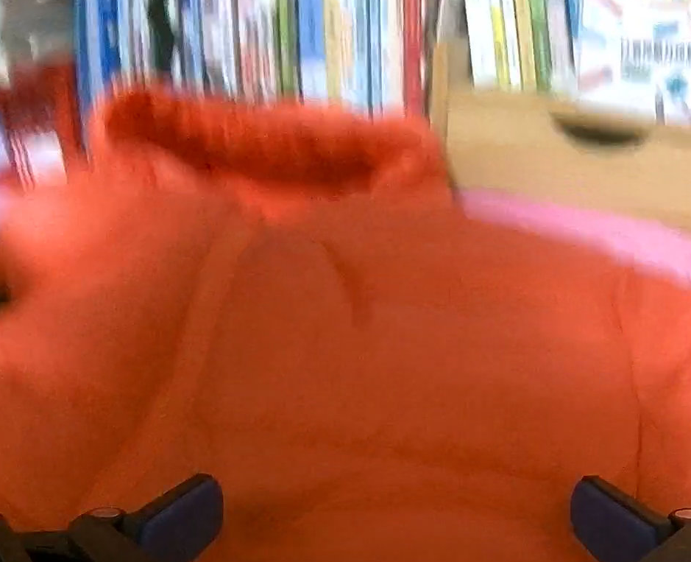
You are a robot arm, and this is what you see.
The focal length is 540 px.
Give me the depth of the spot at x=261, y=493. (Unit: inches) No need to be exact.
6 in

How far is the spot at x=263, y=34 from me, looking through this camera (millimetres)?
466 mm

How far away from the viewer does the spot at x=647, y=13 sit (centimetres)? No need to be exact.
31 cm

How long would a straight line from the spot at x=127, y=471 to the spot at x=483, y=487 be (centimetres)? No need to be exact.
11 cm

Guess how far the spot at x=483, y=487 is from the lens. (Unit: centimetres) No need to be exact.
15 cm

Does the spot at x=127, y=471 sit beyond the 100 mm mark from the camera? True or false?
true

